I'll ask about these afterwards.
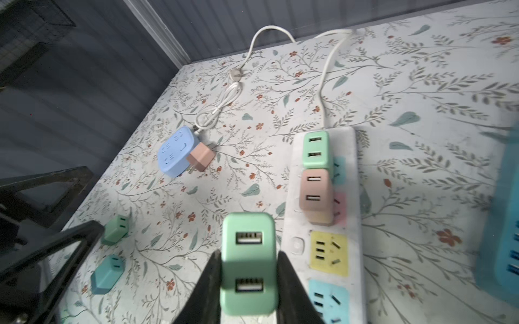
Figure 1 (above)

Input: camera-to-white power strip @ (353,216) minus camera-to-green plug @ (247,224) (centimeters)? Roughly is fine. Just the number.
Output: 9
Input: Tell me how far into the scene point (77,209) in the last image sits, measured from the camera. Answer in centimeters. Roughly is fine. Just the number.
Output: 57
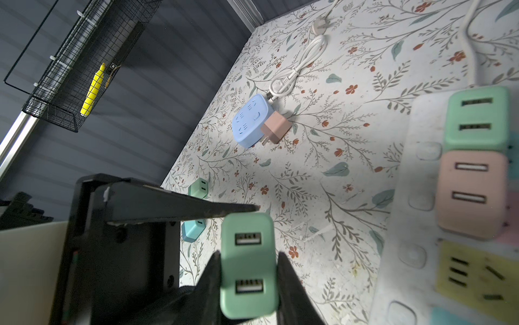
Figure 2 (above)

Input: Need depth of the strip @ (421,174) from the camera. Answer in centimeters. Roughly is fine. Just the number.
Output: 16
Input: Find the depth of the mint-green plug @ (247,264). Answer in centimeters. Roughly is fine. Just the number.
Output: 8
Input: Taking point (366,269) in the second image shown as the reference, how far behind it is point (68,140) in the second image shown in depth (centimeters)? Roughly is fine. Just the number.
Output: 36
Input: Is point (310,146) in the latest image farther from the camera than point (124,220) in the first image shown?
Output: Nope
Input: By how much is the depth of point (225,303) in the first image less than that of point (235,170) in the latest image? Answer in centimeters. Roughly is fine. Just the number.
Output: 32
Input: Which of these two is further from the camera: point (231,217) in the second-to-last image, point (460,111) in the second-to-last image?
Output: point (460,111) in the second-to-last image
